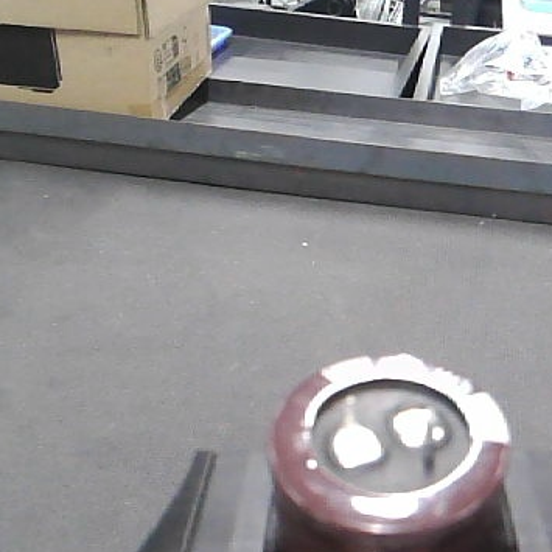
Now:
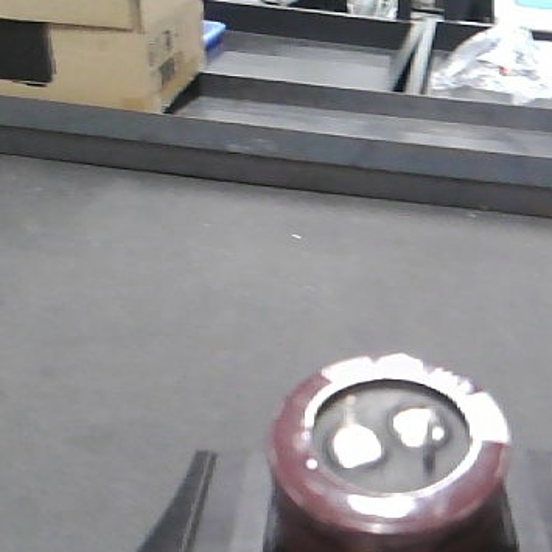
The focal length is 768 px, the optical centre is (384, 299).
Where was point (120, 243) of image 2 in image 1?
[127, 251]
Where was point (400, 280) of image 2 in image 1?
[410, 289]
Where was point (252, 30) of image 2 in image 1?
[259, 35]
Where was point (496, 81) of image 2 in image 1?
[505, 86]
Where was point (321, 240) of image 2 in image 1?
[329, 248]
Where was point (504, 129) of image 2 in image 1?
[514, 135]
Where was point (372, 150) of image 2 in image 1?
[381, 156]
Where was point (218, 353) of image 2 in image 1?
[226, 364]
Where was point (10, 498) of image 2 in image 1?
[14, 514]
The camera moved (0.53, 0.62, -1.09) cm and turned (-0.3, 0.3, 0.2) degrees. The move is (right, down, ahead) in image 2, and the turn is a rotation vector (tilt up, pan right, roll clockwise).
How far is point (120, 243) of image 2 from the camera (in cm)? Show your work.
In image 1: (127, 251)
Lens distortion: small
Without the rotation = (127, 251) rotated by (0.3, -0.3, -0.2) degrees = (122, 248)
Shift in y = 248 - 243 = 5 px, too small to triangulate
Depth by eye ≈ 81.0 cm
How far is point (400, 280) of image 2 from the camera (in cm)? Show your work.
In image 1: (410, 289)
Lens distortion: small
Without the rotation = (410, 289) rotated by (0.3, -0.3, -0.2) degrees = (406, 285)
Shift in x = 406 - 400 = 6 px, too small to triangulate
Depth by eye ≈ 80.2 cm
